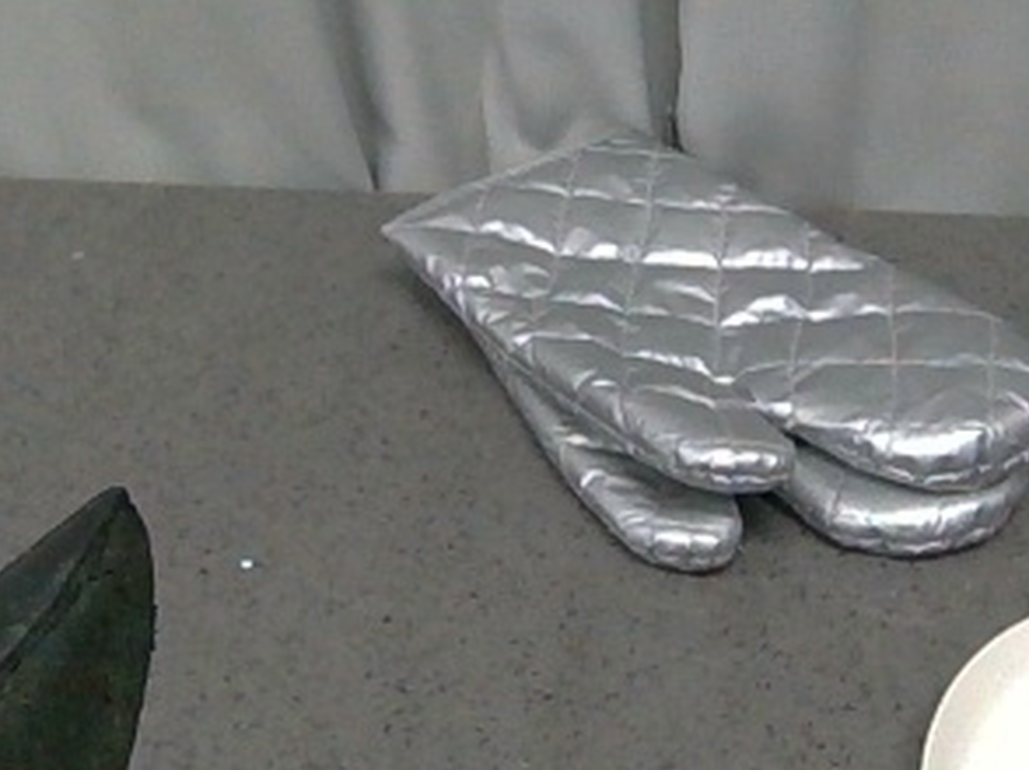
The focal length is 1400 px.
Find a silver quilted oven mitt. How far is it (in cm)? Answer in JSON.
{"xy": [694, 348], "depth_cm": 55.1}
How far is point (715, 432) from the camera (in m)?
0.475
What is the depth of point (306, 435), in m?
0.549
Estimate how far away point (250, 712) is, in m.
0.433
